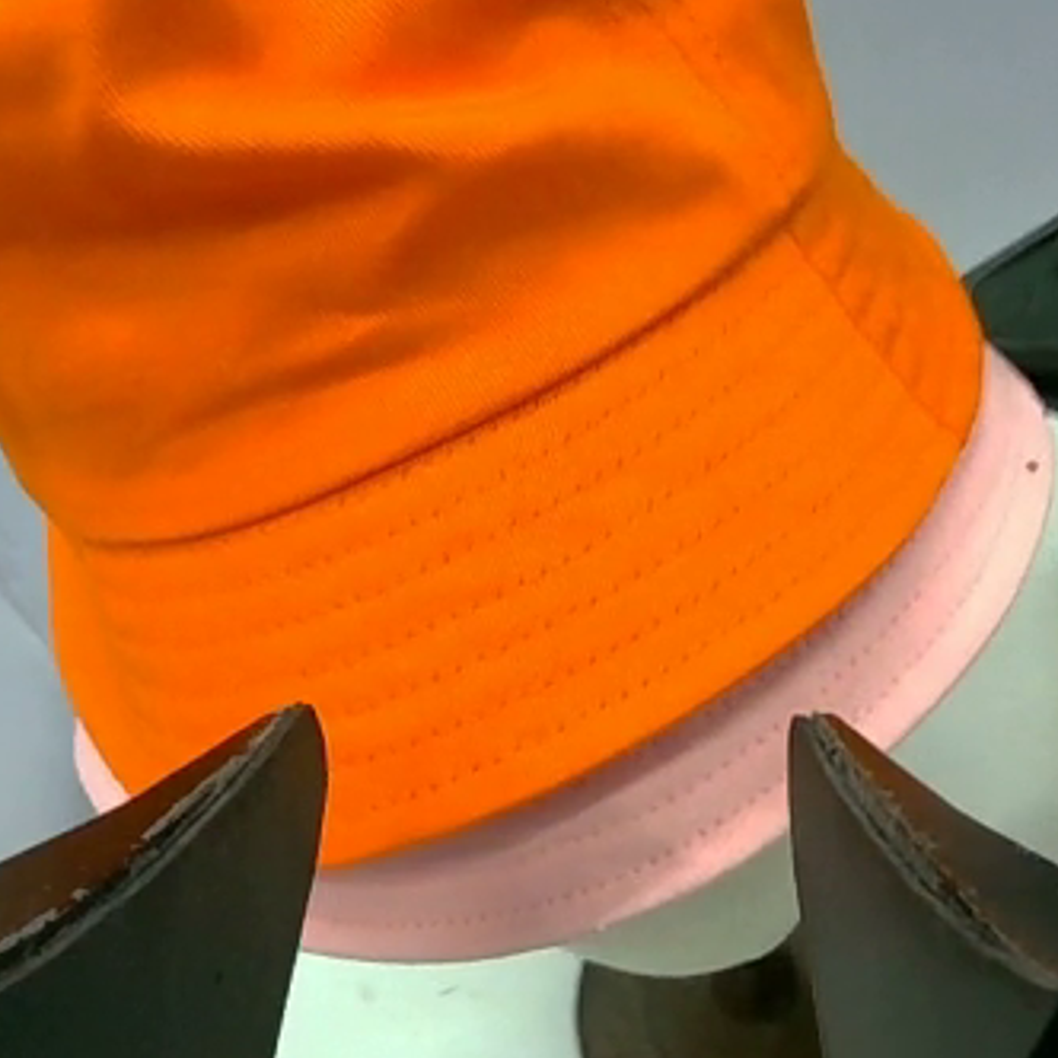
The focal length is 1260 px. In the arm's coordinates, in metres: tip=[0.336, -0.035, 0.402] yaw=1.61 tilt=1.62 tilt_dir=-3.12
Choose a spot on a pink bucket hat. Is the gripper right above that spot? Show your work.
Pink bucket hat: pixel (673, 839)
Spot straight below the gripper: (649, 907)
Error right in the picture ~ 0.005 m
Error up in the picture ~ 0.009 m
Picture right, in the arm's axes = (cos(yaw), sin(yaw)) = (cos(1.61), sin(1.61)) = (-0.039, 0.999)
Picture up, in the arm's axes = (-sin(yaw), cos(yaw)) = (-0.999, -0.039)
Move = error right * picture right + error up * picture up = 0.005 * (-0.039, 0.999) + 0.009 * (-0.999, -0.039) = (-0.009, 0.005) m
New position = tip + move = (0.336, -0.035) + (-0.009, 0.005) = (0.327, -0.030) m
Distance to move = sqrt((-0.009)**2 + 0.005**2) = 0.010 m
Lined up (within 0.02 m)? 0.010 < 0.02, so yes
